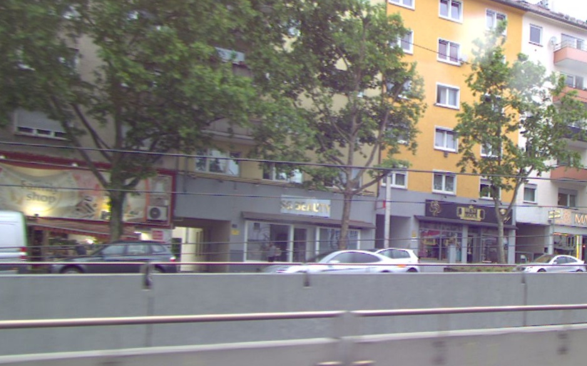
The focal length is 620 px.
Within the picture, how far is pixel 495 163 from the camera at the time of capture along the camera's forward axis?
33597 millimetres

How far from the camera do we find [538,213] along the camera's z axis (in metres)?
41.8

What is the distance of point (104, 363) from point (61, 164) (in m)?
21.3

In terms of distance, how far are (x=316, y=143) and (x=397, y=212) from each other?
868 cm

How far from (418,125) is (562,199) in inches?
516

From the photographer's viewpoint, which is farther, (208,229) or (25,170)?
(208,229)

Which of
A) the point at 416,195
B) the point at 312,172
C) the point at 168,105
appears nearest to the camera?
the point at 168,105

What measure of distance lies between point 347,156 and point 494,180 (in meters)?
9.17

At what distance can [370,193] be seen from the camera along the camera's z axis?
37426 millimetres

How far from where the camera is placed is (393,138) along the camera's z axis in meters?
32.4

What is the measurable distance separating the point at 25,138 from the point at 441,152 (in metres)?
23.3

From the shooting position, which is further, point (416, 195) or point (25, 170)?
point (416, 195)

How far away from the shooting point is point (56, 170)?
3175 centimetres

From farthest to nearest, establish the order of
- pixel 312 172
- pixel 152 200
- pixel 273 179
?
pixel 273 179, pixel 152 200, pixel 312 172

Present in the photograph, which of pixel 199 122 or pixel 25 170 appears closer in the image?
pixel 199 122

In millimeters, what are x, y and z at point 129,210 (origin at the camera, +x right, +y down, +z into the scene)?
(-8065, 1414, 32570)

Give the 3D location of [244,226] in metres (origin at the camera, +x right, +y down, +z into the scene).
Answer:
(-2.59, 2.34, 34.63)

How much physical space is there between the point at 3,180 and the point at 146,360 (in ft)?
70.0

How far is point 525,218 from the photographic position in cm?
4406

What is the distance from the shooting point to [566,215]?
1675 inches

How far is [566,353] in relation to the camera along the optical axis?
5813 mm

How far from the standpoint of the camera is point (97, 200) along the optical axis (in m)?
32.2

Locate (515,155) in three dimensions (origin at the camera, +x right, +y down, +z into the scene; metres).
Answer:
(12.43, -1.57, 33.47)
